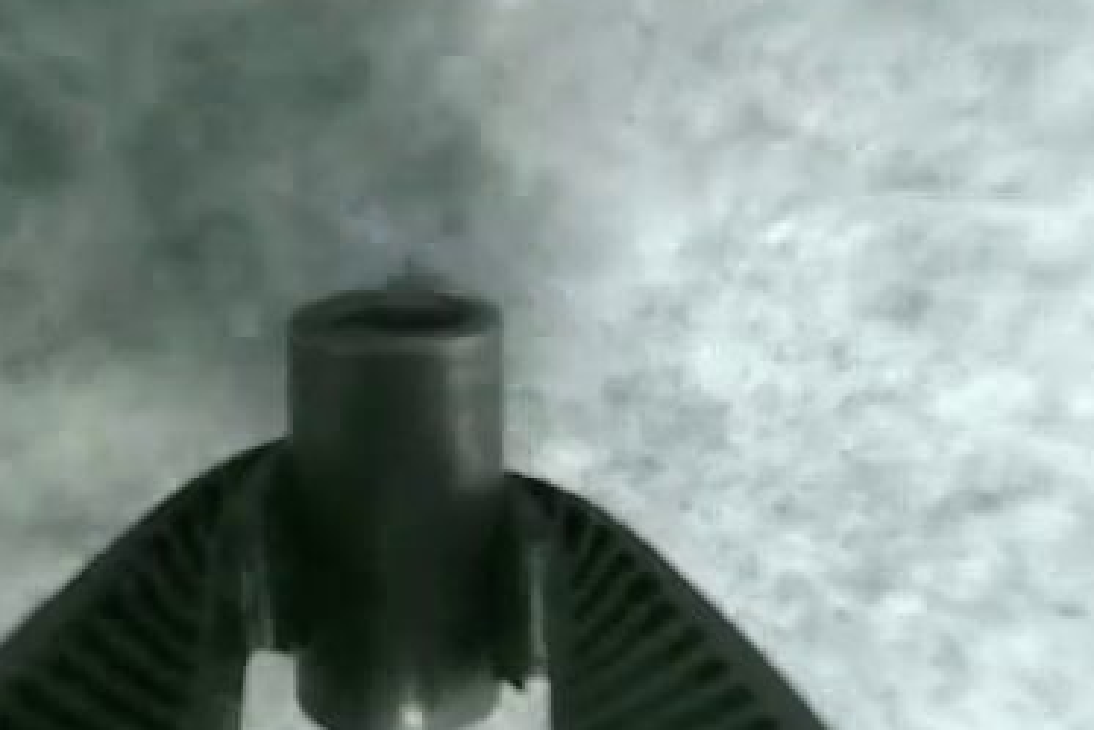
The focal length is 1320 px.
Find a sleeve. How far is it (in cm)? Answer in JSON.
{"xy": [394, 406], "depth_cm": 11.1}
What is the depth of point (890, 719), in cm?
14.6
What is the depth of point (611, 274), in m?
0.136
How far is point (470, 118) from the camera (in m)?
0.132
